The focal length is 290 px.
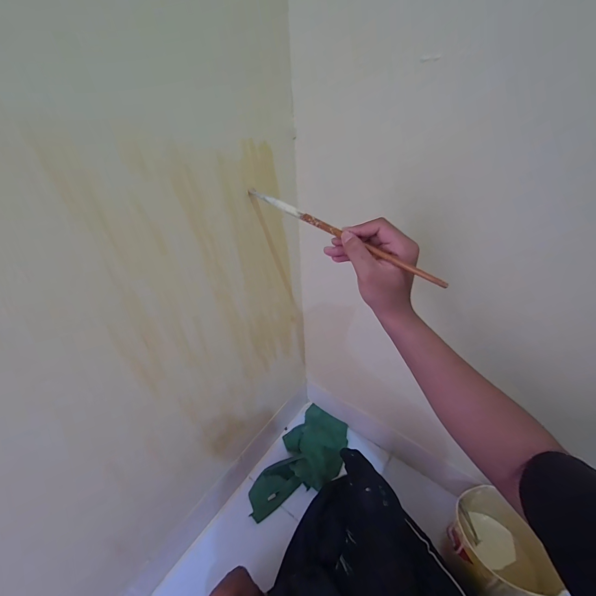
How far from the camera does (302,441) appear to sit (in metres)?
0.763

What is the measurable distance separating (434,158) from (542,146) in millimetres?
126

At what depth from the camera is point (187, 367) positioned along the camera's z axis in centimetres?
45.2

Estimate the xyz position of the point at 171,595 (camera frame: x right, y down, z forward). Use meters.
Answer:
(-0.239, 0.560, 0.550)

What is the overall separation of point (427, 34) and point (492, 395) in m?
0.418

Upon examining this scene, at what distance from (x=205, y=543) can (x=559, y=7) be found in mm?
927

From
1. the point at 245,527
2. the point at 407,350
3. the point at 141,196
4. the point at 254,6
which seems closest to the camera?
the point at 141,196

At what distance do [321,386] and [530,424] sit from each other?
50.6 centimetres

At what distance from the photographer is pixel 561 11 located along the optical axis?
0.226 m

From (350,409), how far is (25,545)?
63.7 cm

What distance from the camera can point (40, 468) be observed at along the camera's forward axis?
1.602 ft

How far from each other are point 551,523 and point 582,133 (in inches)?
14.06

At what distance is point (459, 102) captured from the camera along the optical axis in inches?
13.06

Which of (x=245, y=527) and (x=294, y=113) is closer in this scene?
(x=294, y=113)

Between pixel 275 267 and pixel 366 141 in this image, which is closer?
pixel 366 141

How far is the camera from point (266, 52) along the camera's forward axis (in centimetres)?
43.0

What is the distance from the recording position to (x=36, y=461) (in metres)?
0.482

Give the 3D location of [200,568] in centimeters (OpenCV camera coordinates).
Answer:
(-19.3, 53.9, 58.1)

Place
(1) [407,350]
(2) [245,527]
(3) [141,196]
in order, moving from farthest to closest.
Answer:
(2) [245,527], (1) [407,350], (3) [141,196]

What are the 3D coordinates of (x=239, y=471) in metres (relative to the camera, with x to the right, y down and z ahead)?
(-0.135, 0.404, 0.677)

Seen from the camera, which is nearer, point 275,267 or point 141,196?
point 141,196

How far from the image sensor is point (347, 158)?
43.0 centimetres

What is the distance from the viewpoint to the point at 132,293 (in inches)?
13.57
